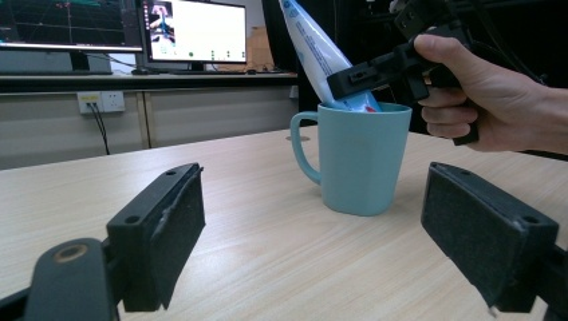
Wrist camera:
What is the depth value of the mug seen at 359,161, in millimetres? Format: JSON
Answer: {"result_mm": 260}
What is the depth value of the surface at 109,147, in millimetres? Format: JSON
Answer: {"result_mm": 1311}
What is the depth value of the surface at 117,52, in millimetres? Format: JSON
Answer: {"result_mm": 1545}
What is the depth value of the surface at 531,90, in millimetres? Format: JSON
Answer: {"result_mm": 230}
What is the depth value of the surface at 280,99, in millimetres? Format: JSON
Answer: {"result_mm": 1841}
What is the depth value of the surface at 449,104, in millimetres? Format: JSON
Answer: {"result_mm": 271}
